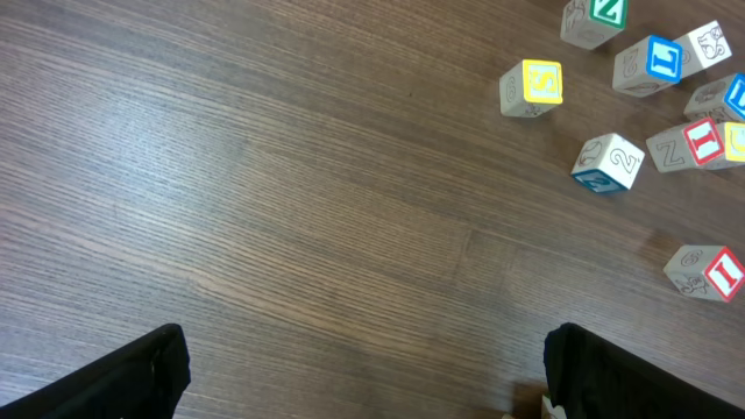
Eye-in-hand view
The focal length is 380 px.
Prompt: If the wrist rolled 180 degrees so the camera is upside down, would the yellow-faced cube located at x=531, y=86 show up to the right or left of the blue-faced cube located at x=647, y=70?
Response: right

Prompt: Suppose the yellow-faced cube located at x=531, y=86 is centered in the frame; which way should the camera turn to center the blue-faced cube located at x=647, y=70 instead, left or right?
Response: right

